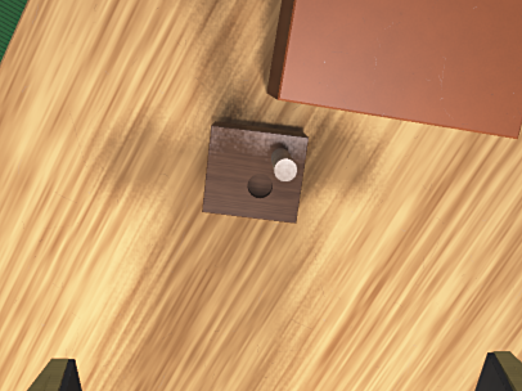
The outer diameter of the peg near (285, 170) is 13 mm.
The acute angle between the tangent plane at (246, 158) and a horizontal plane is 0°.
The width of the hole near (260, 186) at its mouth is 17 mm.
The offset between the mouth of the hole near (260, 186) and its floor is 7 mm.
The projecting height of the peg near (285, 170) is 57 mm.
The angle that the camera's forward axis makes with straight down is 10°.
